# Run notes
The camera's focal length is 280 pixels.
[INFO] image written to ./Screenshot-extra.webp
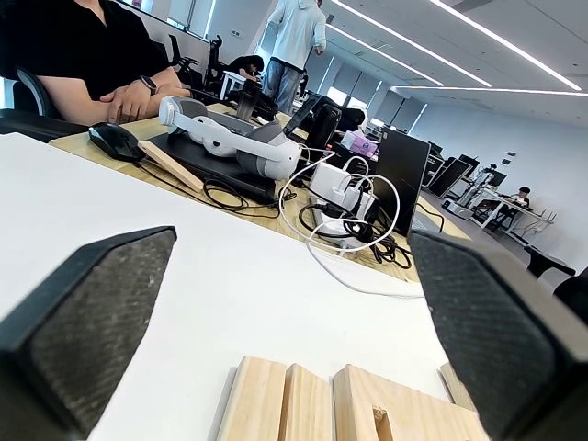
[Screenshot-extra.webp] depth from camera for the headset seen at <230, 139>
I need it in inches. Roughly 21.7 inches
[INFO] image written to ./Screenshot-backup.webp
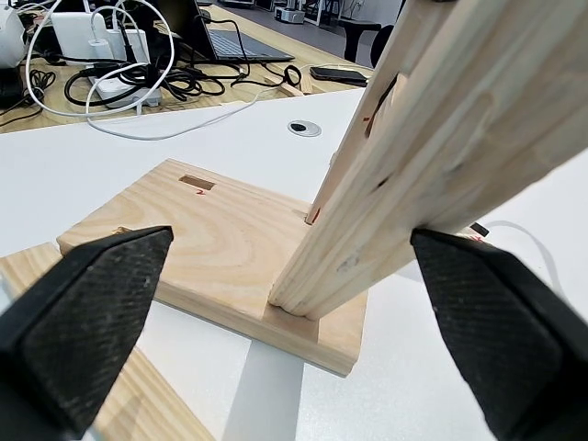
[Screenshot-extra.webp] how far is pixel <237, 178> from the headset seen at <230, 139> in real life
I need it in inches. Roughly 3.1 inches
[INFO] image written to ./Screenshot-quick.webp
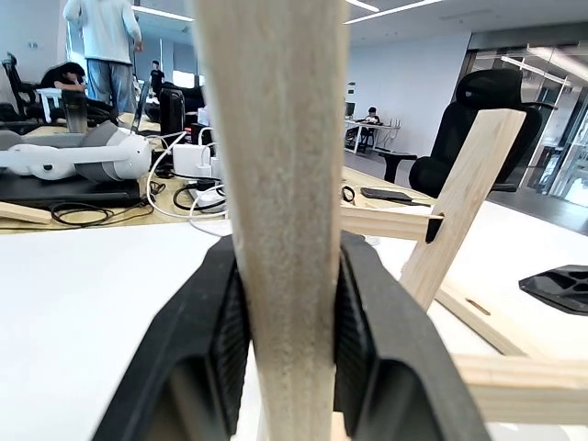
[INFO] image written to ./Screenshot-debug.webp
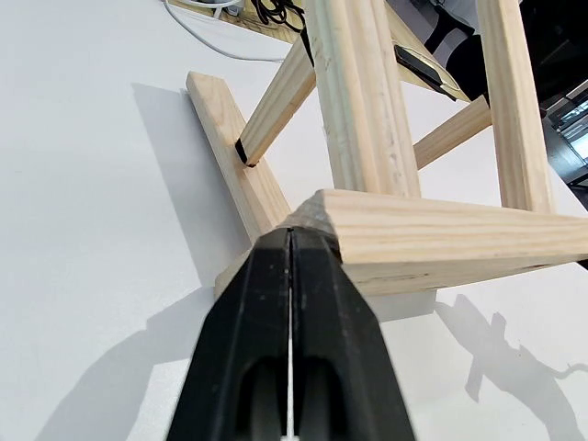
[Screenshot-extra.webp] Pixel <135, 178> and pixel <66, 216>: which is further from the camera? Pixel <135, 178>
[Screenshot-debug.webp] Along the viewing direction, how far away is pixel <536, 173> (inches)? Roughly 6.4 inches
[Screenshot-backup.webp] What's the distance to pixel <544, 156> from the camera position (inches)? Roughly 2.9 inches
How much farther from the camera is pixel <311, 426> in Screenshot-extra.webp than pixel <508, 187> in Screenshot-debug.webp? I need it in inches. 1.1 inches
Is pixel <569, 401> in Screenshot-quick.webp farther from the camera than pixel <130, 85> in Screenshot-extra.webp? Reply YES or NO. NO
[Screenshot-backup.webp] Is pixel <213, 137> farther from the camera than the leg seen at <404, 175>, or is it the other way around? Pixel <213, 137>
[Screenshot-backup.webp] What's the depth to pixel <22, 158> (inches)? Roughly 11.8 inches
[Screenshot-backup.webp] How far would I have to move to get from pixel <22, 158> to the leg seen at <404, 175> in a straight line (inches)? Roughly 15.7 inches
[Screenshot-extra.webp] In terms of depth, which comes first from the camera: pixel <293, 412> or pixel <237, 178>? Pixel <293, 412>
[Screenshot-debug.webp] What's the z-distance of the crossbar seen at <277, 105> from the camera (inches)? Roughly 6.6 inches
